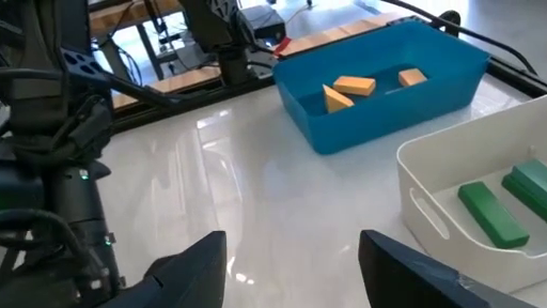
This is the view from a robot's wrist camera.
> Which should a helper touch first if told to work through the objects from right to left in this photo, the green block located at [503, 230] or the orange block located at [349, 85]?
The green block
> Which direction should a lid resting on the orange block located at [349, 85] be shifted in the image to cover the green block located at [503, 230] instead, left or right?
Right
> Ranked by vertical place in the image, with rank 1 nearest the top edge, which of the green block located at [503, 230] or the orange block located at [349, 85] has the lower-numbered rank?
The orange block
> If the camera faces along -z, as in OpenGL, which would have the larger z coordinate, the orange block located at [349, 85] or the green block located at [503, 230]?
The green block
